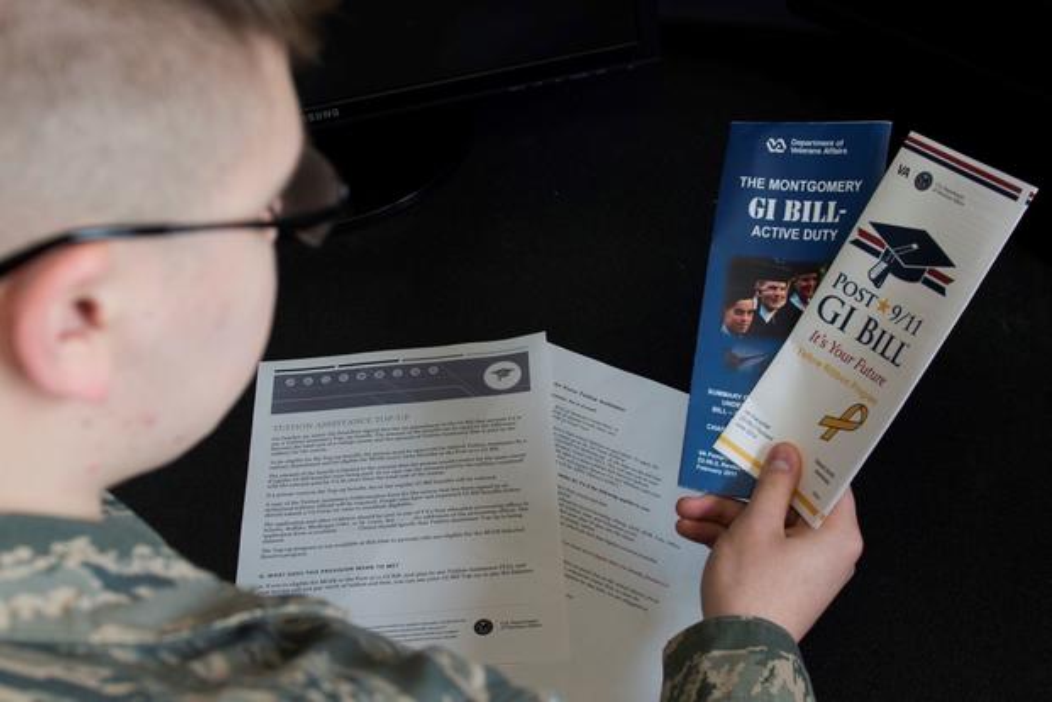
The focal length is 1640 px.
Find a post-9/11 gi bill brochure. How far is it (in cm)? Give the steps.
Location: (876, 317)
Opposite edges: (754, 473), (974, 161)
Apparent span = √((974 − 754)² + (473 − 161)²) = 382 px
Actual span ≈ 21.8 cm
Distance = focal length × actual span ÷ apparent span = 1640 × 21.8 ÷ 382 = 93.6 cm
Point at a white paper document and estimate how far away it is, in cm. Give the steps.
Location: (414, 494)
Opposite edges: (258, 395), (563, 589)
Apparent span = √((563 − 258)² + (589 − 395)²) = 361 px
Actual span ≈ 22.6 cm
Distance = focal length × actual span ÷ apparent span = 1640 × 22.6 ÷ 361 = 102.7 cm
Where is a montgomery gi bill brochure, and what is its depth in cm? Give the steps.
Location: (768, 265)
Opposite edges: (686, 485), (822, 122)
Apparent span = √((822 − 686)² + (485 − 122)²) = 388 px
Actual span ≈ 23.4 cm
Distance = focal length × actual span ÷ apparent span = 1640 × 23.4 ÷ 388 = 98.9 cm
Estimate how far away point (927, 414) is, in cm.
102.9
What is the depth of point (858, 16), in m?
1.12
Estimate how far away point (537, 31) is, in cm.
111.9
